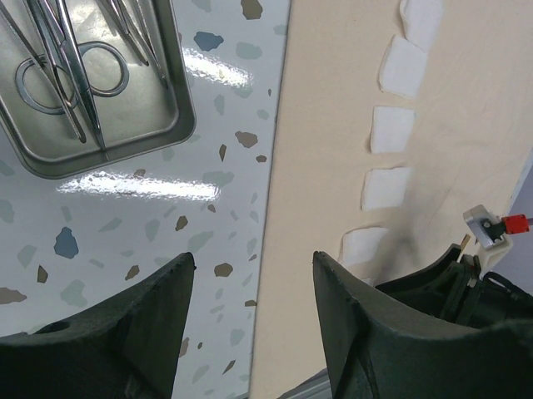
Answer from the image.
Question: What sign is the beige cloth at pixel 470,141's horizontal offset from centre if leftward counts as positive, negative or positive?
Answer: negative

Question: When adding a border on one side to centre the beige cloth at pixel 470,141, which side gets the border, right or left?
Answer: right

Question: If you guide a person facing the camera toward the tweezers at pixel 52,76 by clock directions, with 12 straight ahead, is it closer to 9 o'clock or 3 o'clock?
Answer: 3 o'clock

